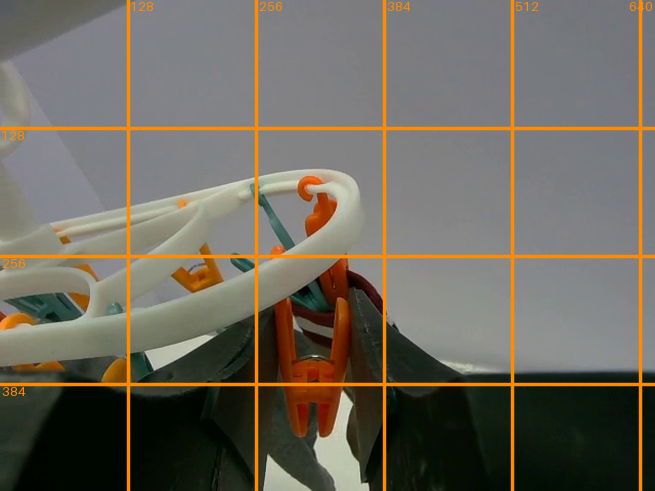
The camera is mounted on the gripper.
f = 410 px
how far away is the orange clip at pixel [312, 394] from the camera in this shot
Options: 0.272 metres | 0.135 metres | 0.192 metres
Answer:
0.135 metres
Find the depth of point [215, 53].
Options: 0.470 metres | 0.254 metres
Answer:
0.470 metres
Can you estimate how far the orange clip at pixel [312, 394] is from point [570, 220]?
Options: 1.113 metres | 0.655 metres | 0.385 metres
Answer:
0.385 metres
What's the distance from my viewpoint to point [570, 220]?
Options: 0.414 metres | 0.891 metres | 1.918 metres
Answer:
0.414 metres
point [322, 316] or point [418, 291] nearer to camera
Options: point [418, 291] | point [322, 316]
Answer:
point [322, 316]
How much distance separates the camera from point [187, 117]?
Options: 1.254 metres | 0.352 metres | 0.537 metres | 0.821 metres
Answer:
0.537 metres
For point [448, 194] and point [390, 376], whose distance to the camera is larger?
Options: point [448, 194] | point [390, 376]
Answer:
point [448, 194]
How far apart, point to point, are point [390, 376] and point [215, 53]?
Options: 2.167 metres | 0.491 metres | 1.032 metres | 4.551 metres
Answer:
0.491 metres
